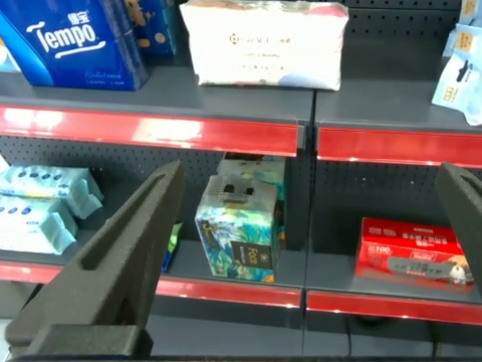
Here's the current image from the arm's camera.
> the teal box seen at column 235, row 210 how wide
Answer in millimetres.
138
